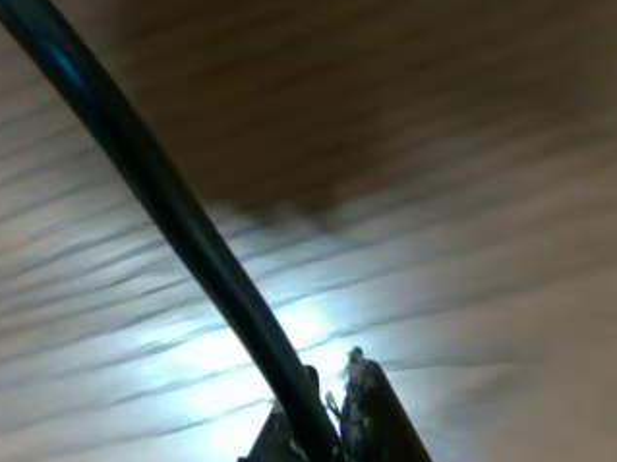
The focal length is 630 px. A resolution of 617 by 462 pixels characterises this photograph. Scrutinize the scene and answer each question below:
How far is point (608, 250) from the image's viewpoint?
0.436 feet

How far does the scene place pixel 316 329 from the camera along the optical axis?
134 millimetres

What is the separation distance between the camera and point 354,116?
0.392ft

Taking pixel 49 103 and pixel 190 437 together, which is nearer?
pixel 49 103

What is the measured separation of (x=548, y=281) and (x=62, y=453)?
112 mm

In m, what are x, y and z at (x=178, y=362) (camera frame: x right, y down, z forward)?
(-0.027, 0.028, 0.134)

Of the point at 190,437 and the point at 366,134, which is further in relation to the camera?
the point at 190,437

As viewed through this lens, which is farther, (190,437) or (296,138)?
(190,437)

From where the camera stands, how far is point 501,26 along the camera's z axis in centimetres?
11.6

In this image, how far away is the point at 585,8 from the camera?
11.5cm

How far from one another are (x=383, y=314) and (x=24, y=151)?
78mm

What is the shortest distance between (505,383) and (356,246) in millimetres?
49

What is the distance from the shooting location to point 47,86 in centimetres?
11.4

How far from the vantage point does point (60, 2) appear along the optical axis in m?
0.11

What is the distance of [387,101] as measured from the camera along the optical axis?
0.390 ft

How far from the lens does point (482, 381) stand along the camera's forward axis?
0.464 feet

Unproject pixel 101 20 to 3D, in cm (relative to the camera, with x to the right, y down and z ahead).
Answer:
(-3.7, -3.8, 11.1)

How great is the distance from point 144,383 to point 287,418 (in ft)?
0.22

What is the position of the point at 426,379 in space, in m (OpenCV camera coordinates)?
(0.026, 0.033, 0.140)

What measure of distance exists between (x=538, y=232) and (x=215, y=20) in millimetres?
78

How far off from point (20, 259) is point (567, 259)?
0.11m
